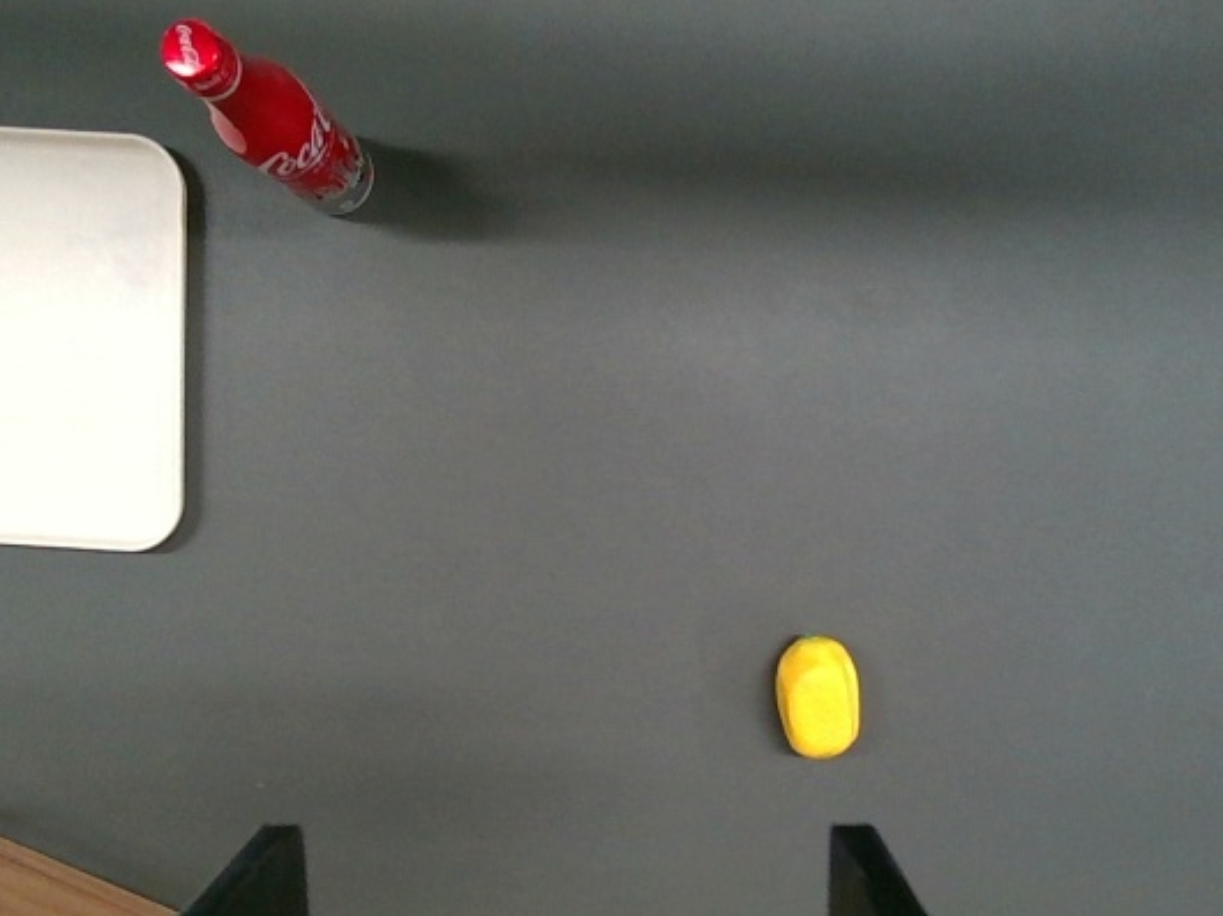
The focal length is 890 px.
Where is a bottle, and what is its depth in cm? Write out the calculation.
Pixel: (266, 114)
Edges: (232, 148), (299, 82)
Apparent size = sqrt((299 - 232)^2 + (148 - 82)^2) = 94 px
True size: about 4.9 cm
Distance from the camera = focal length * true size / apparent size = 890 * 4.9 / 94 = 46.4 cm
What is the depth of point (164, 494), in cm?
58.6
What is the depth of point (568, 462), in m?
0.582
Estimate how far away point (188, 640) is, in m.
0.596
